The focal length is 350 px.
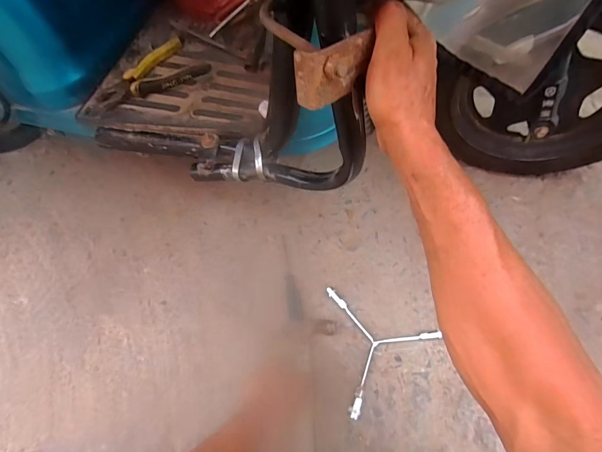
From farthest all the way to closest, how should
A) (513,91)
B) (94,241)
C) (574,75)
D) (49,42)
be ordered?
(94,241) > (574,75) > (49,42) > (513,91)

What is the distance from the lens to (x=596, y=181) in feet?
2.579

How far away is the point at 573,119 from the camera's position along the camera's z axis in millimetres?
694

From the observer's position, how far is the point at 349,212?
0.794 meters

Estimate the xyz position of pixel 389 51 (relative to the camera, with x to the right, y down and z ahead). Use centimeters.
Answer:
(6.8, -13.2, 26.1)

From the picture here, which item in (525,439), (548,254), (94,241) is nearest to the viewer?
(525,439)

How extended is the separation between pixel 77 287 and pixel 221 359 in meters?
0.360

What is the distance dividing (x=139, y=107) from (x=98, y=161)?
0.416 m

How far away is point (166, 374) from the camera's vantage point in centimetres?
66.9

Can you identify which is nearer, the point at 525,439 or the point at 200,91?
the point at 525,439

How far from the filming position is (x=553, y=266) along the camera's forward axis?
0.689m

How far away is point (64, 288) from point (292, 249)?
0.492m

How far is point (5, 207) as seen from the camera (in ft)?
2.912

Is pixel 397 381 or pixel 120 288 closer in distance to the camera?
pixel 397 381

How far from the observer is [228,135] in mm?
550

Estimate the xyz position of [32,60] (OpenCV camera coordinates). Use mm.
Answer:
(-409, -253, 557)

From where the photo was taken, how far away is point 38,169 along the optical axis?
928 millimetres

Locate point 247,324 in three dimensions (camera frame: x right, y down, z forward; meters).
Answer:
(-0.105, 0.195, 0.699)

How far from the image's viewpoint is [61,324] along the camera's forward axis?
736 millimetres

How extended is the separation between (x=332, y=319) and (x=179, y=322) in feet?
1.008

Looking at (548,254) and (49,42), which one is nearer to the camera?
(49,42)

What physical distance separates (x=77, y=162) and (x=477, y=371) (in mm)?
1016

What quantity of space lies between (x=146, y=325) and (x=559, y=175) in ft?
3.239
